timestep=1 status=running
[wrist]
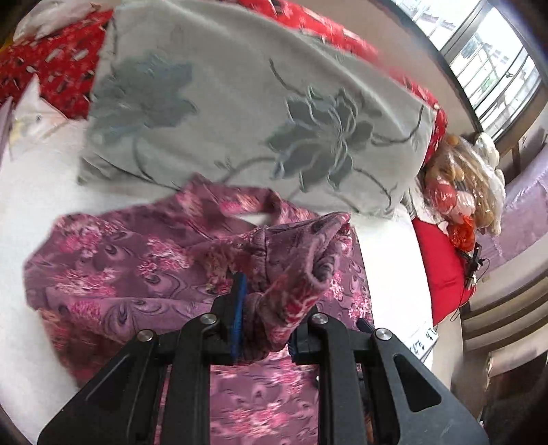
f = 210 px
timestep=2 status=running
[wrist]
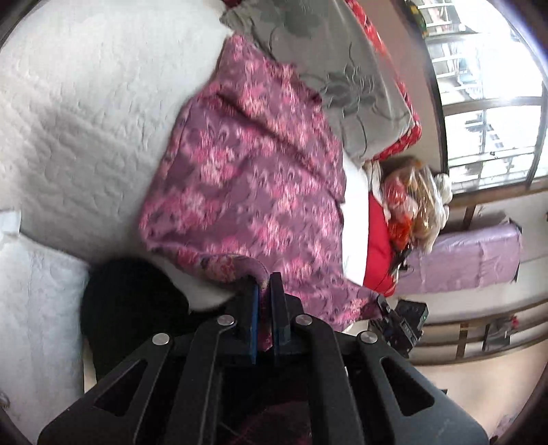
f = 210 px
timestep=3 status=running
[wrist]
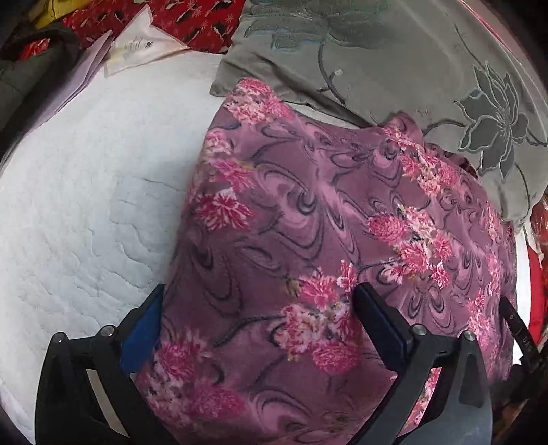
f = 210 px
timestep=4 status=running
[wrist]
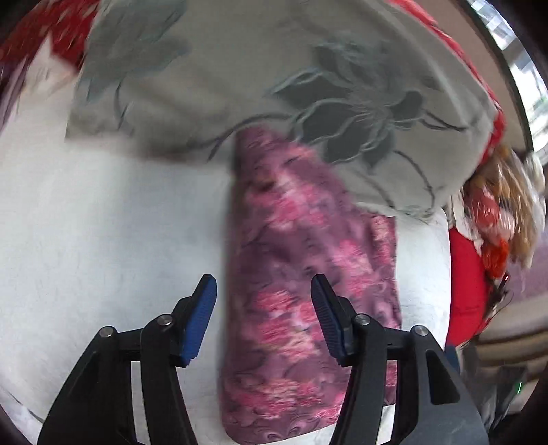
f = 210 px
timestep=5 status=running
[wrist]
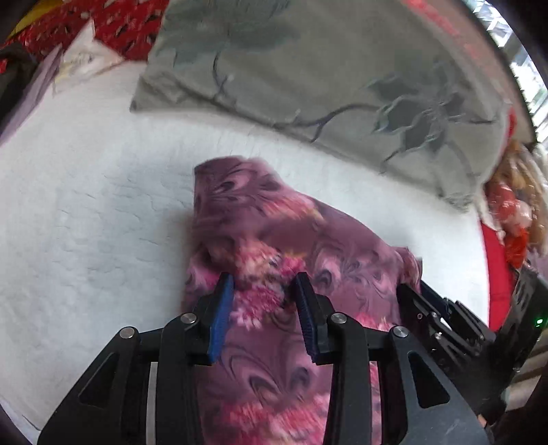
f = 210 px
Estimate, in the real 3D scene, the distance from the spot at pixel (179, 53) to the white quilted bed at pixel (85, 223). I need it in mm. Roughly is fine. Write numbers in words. One hundred eighty-three millimetres.
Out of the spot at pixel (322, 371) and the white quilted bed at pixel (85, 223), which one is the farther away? The white quilted bed at pixel (85, 223).
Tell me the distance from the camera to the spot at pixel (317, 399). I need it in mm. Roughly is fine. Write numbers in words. Ninety-two millimetres.
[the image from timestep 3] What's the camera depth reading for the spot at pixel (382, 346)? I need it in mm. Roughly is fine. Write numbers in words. Seventy millimetres.
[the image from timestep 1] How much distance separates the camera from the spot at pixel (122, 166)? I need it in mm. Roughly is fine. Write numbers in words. Two hundred twenty millimetres.
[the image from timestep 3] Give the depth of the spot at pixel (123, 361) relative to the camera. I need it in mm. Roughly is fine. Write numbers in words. Fifty-one millimetres.
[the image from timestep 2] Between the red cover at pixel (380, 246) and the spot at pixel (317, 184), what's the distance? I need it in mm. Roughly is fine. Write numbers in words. Seven hundred thirty-five millimetres.
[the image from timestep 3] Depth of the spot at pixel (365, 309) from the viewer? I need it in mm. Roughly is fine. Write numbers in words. Eighty-eight millimetres.
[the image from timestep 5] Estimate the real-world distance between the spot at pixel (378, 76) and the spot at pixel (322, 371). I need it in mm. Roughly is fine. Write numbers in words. Two hundred fifty-nine millimetres.
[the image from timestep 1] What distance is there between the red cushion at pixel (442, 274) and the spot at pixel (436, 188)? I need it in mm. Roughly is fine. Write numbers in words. Three hundred forty-one millimetres.
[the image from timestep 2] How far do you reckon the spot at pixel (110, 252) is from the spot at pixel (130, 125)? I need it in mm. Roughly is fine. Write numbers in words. One hundred thirty-one millimetres.
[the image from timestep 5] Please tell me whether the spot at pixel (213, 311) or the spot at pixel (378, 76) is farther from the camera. The spot at pixel (378, 76).
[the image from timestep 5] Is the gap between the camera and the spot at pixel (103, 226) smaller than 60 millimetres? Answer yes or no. No.
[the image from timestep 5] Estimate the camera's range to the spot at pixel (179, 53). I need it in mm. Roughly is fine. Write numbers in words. One hundred forty-three millimetres.
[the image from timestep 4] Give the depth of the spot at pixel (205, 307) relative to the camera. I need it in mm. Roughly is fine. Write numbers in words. One hundred millimetres.
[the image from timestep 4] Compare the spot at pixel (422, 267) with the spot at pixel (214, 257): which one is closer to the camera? The spot at pixel (214, 257).
